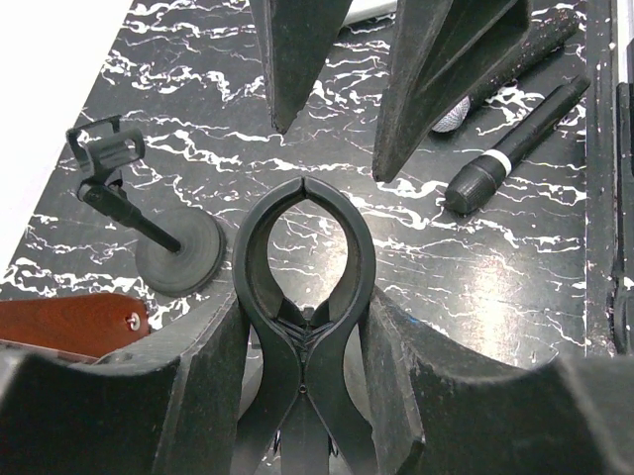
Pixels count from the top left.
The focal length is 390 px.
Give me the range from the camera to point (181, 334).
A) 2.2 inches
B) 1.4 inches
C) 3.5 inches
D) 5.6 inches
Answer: C
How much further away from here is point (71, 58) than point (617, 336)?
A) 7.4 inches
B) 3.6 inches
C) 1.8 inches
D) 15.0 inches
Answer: A
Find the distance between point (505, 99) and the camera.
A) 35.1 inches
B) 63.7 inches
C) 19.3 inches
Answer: C
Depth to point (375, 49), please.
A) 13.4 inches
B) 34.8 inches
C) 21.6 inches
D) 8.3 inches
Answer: C
